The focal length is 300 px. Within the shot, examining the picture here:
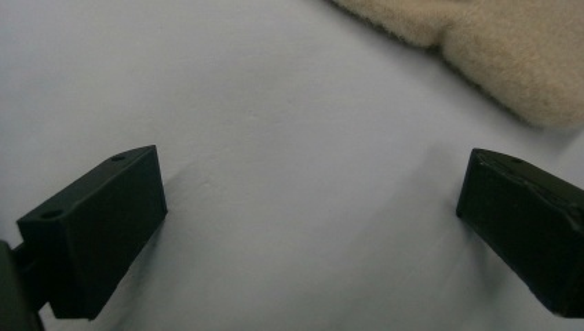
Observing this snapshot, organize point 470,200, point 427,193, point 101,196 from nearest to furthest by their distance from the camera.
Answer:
1. point 101,196
2. point 470,200
3. point 427,193

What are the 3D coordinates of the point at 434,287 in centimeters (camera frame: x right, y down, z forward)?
(4.3, 3.7, 9.0)

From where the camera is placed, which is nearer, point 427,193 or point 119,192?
point 119,192

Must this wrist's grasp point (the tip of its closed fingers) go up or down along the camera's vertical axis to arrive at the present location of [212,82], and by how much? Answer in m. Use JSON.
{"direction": "up", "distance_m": 0.035}

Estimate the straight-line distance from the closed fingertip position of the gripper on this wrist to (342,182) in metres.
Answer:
0.012

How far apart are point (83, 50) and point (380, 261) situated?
139 millimetres

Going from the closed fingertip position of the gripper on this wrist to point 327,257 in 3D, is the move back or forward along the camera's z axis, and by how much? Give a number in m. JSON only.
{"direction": "back", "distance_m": 0.019}

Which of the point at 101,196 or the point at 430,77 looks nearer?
the point at 101,196

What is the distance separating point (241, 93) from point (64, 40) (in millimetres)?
79

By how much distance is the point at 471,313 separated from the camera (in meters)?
0.087

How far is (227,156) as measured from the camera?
10.5cm

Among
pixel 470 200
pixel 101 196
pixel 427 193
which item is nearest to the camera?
pixel 101 196

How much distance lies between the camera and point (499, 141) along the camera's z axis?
0.365 ft

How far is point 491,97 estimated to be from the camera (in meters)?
0.119

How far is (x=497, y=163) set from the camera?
0.072m

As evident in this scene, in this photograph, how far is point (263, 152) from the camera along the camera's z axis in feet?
0.347

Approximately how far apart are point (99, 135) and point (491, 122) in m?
0.146

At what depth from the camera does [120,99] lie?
11.2 cm

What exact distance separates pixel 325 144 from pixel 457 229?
0.052 m

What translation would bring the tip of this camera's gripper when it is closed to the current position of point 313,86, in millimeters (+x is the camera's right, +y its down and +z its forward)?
(-2, -33, 6)

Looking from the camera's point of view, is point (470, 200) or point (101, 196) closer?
point (101, 196)

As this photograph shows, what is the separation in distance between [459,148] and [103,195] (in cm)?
11.2

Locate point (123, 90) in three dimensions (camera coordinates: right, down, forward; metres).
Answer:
(-0.065, -0.029, 0.114)

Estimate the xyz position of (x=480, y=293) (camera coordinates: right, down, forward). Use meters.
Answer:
(0.057, 0.038, 0.090)

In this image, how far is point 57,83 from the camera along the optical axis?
0.375 feet

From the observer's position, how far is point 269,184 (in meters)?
0.101
